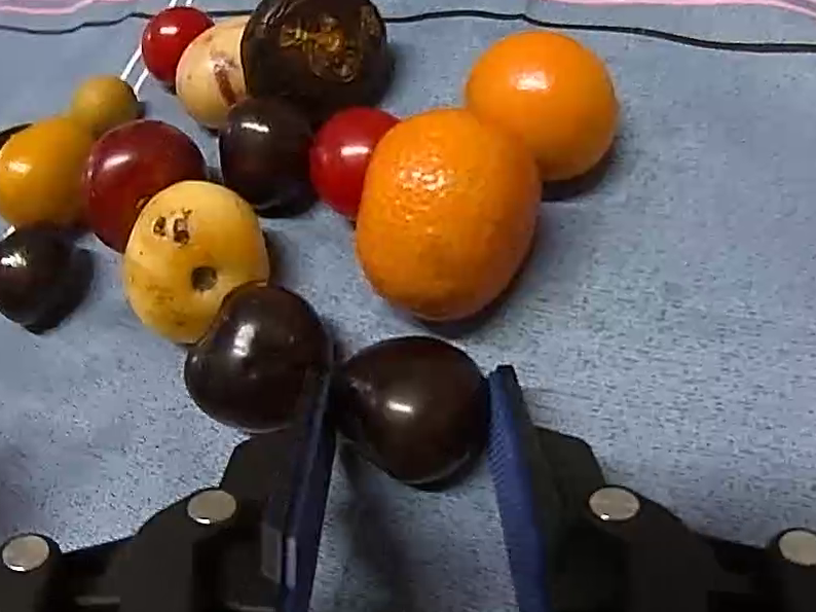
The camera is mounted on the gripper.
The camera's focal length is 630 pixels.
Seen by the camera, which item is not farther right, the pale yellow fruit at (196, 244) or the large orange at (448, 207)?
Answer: The pale yellow fruit
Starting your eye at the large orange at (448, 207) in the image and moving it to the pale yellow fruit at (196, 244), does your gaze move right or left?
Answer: Left
